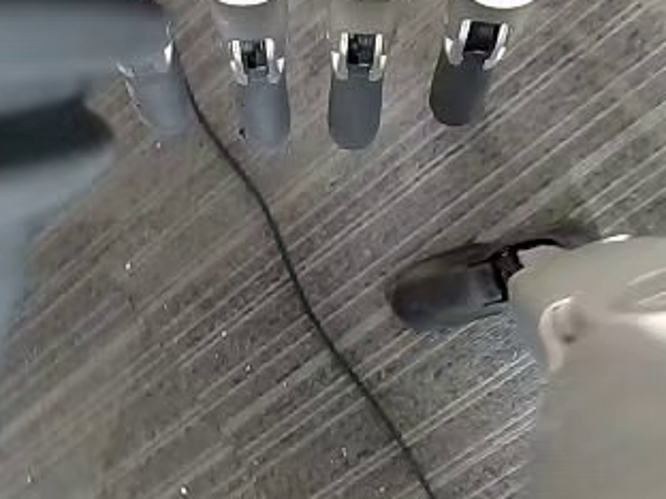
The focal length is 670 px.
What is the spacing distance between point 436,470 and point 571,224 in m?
0.263

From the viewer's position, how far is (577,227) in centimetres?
61.2

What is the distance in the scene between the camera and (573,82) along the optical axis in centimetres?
60.0

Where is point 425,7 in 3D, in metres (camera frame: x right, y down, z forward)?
(0.085, -0.222, 0.616)

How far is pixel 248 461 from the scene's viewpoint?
0.688 meters

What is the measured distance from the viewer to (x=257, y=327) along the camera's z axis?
67.3cm

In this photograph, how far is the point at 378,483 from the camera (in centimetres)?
66.8

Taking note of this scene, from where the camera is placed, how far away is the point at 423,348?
25.48 inches

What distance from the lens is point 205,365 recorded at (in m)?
0.686

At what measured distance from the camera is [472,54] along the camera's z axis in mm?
174

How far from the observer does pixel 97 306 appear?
0.701m

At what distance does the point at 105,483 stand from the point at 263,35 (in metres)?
0.671

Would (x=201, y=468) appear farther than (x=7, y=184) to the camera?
Yes

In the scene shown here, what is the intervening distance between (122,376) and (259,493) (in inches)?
7.33

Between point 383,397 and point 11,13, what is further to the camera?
point 383,397

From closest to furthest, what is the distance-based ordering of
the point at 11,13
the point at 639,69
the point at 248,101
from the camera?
the point at 11,13, the point at 248,101, the point at 639,69

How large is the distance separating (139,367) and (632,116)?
1.741 feet

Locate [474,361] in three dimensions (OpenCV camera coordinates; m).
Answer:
(0.132, 0.105, 0.640)

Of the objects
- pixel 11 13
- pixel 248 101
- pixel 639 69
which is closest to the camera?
pixel 11 13

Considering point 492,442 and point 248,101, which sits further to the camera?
point 492,442

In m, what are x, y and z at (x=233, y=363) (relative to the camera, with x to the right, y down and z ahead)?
(-0.101, 0.116, 0.681)

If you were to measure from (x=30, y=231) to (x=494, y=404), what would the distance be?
24.19 inches

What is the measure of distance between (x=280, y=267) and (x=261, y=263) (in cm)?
2.0
